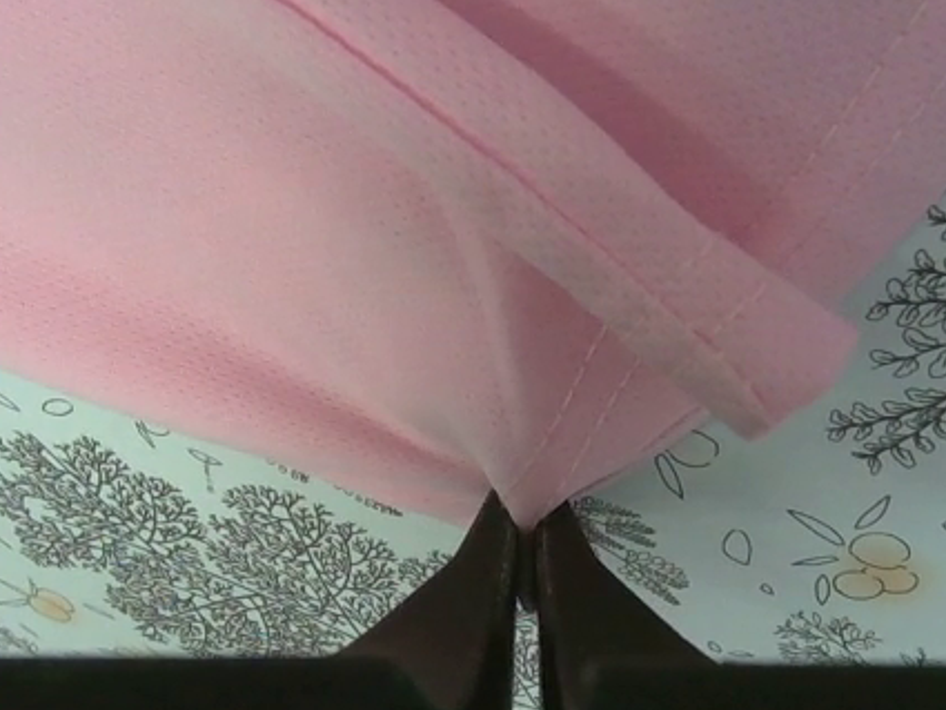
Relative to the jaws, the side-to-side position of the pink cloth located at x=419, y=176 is 13 millimeters left.
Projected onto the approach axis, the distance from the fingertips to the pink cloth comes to 6 millimeters.
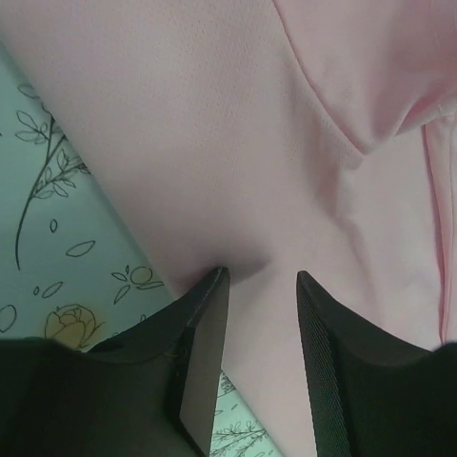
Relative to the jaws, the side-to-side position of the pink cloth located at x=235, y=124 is 8 millimeters left.
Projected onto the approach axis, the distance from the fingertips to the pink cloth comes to 30 millimeters.
